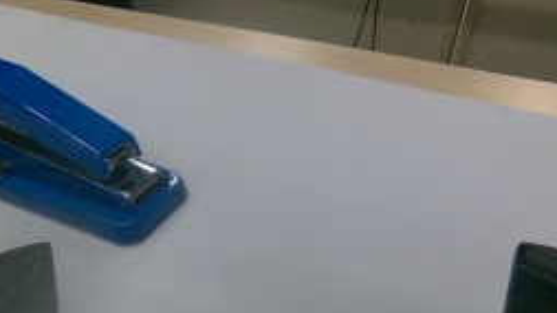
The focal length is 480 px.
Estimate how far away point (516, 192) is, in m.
0.239
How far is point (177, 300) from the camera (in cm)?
19.5
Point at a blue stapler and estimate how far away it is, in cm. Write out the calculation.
Position in the image: (45, 155)
Edge pixels: (29, 209), (76, 99)
Size in pixels = sqrt((76 - 29)^2 + (209 - 99)^2) = 120 px
True size: about 5.9 cm
Distance = focal length * true size / size in pixels = 480 * 5.9 / 120 = 23.6 cm
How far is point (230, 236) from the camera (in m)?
0.222
